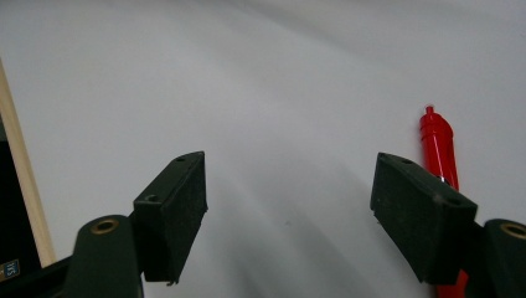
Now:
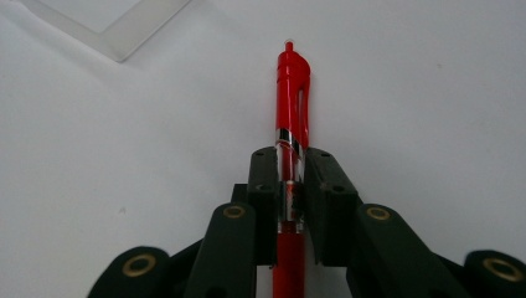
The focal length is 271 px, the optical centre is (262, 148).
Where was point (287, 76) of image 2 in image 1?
[433, 133]
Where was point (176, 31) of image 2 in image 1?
[324, 84]
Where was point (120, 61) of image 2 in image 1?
[279, 101]
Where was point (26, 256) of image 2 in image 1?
[208, 244]
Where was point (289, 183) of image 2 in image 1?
hidden
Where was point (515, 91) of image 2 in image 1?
out of view
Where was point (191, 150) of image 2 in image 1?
[345, 182]
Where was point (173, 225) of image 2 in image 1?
[333, 243]
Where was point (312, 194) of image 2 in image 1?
on the gripper
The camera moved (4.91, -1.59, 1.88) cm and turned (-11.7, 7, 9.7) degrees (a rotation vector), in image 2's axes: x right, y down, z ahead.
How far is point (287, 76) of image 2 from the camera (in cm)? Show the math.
Same point in image 1: (433, 133)
Lens distortion: small
With the camera's turn undone = (433, 133) rotated by (11.7, -7, -9.7) degrees = (387, 53)
Parallax in x = 387 − 287 = 100 px
Pixels from centre = 387 − 262 = 125 px
Depth = (focal length × move right − pixels from centre × move ahead) ÷ parallax = (271 × 4.91 − 125 × 1.88) ÷ 100 = (1330.61 − 235) ÷ 100 = 1095.61 ÷ 100 = 11.0 cm
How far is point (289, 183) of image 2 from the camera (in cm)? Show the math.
Same point in image 1: hidden, so can't triangulate
Estimated depth ≈ 9.1 cm
